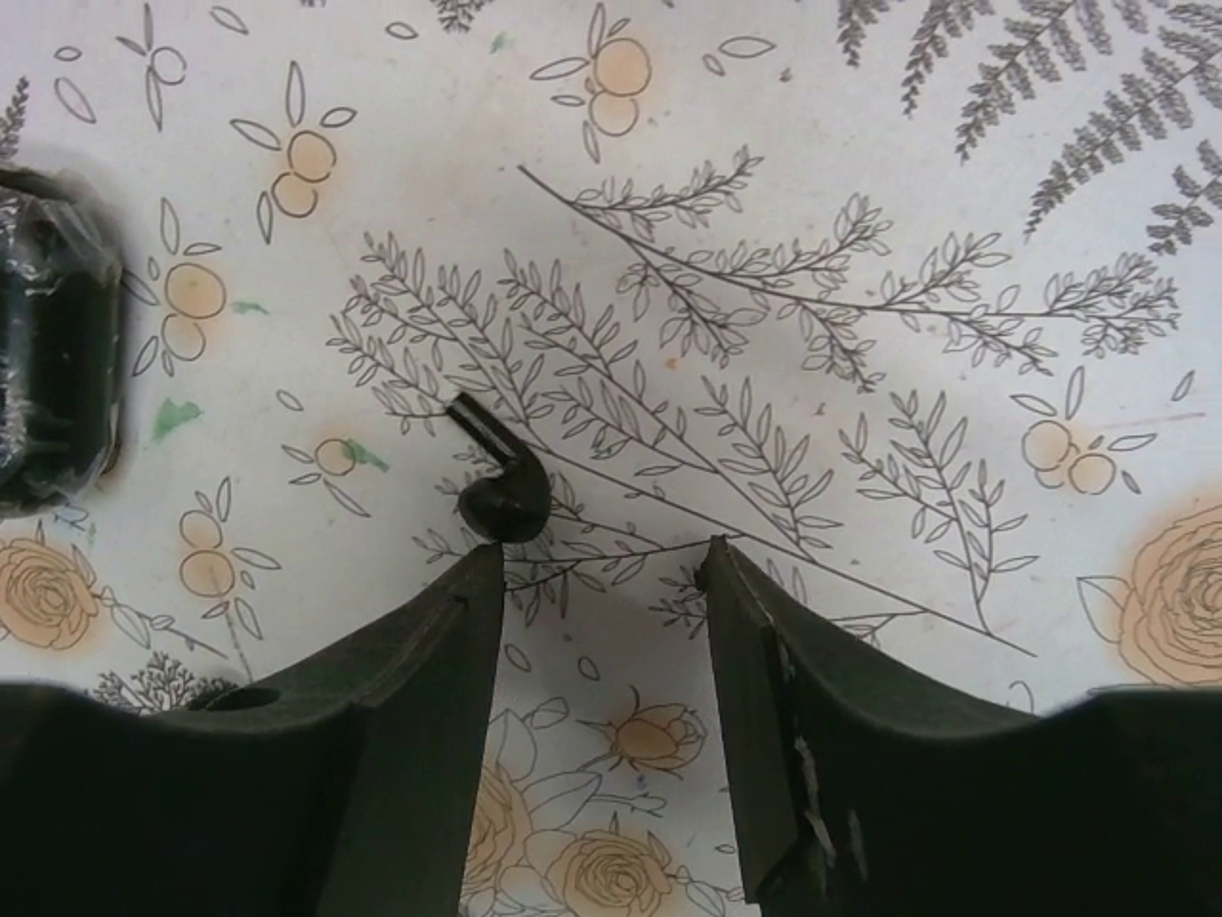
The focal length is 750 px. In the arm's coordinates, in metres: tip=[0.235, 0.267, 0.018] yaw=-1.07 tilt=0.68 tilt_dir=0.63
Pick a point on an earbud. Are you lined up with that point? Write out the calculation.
Earbud: pixel (506, 507)
Spot straight below the gripper: (607, 554)
Offset right in the image: about -0.020 m
Offset up in the image: about 0.011 m
Image right, in the arm's axes = (cos(yaw), sin(yaw)) = (cos(-1.07), sin(-1.07)) = (0.480, -0.877)
Image up, in the arm's axes = (-sin(yaw), cos(yaw)) = (0.877, 0.480)
Move = offset right * image right + offset up * image up = -0.020 * (0.480, -0.877) + 0.011 * (0.877, 0.480) = (0.000, 0.023) m
Target = tip + move = (0.235, 0.267) + (0.000, 0.023) = (0.235, 0.290) m
Distance to move = sqrt(0.000^2 + 0.023^2) = 0.023 m
Lined up (within 0.02 m)? 0.023 >= 0.02, so no
